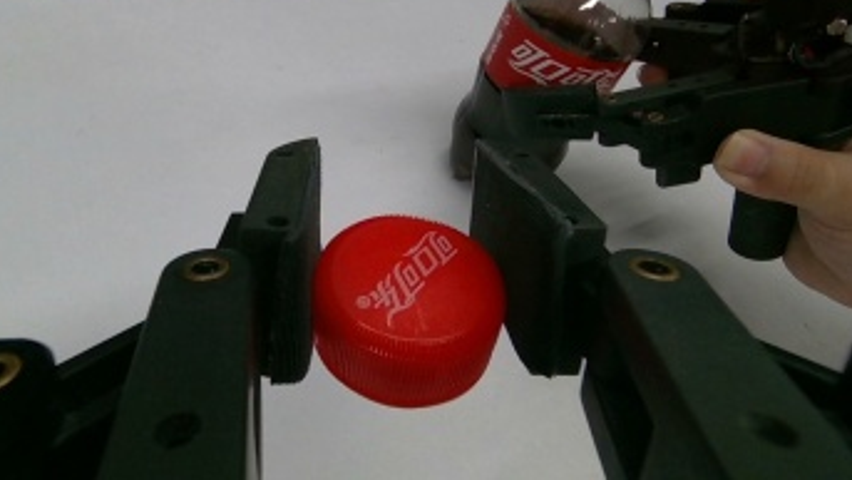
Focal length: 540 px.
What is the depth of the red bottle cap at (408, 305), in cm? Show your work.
Real span ≈ 3.0 cm
Opposite edges: (408, 217), (408, 406)
Apparent span = 406 - 217 = 189 px
Depth = focal length × real span / apparent span = 540 × 3.0 / 189 = 8.6 cm
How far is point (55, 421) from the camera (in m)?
0.061
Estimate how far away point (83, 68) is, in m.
0.299
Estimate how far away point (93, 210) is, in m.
0.244
